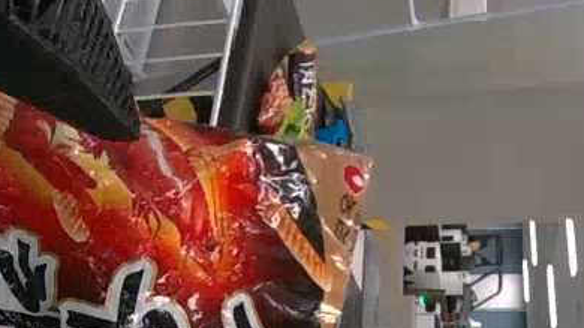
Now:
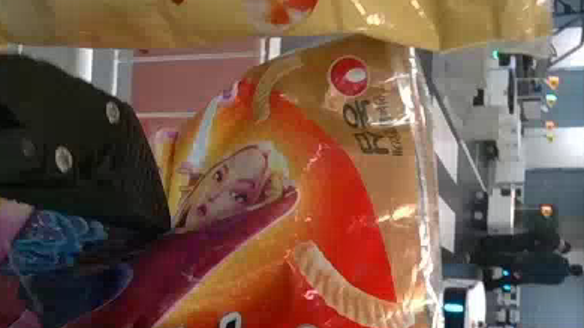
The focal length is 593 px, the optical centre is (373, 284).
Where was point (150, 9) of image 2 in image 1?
out of view
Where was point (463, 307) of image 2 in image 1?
out of view
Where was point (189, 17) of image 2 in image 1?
out of view
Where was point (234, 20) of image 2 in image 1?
out of view
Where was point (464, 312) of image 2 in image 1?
out of view
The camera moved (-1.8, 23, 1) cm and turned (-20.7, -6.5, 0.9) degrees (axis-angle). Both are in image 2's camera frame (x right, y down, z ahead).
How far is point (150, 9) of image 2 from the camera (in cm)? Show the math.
In image 1: out of view, so can't triangulate
Depth ≈ 19.4 cm
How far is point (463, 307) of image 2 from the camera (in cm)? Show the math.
In image 1: out of view, so can't triangulate
Depth ≈ 410.0 cm
